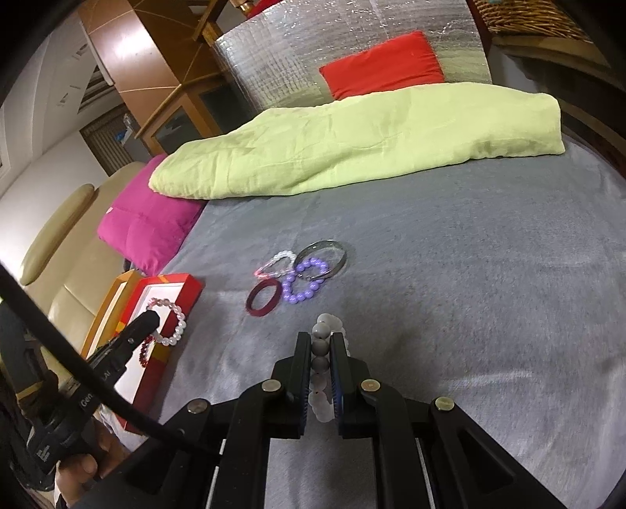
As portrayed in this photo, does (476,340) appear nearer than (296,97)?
Yes

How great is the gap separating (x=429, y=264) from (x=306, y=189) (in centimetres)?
27.3

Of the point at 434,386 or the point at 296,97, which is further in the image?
the point at 296,97

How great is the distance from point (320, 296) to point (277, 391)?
16.8 cm

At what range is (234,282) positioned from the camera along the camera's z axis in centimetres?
32.7

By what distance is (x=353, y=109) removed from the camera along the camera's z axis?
349mm

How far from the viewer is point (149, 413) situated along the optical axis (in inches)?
9.08

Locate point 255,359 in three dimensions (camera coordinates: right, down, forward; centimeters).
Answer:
(-6.0, 8.2, 22.2)

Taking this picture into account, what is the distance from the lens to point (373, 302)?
0.21 meters

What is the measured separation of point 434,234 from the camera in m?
0.23

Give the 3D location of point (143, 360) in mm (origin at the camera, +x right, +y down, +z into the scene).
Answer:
(-280, 136, 296)

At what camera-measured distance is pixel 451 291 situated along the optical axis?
18.0cm

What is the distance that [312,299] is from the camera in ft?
0.79

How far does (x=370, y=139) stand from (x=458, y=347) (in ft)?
1.07

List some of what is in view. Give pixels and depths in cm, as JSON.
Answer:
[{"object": "green quilt", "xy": [352, 137], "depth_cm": 33.8}, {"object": "grey bedspread", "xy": [469, 274], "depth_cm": 18.1}]

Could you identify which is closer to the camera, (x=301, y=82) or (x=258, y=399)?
(x=258, y=399)

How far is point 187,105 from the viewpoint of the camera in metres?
0.66

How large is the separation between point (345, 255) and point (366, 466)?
0.20 meters
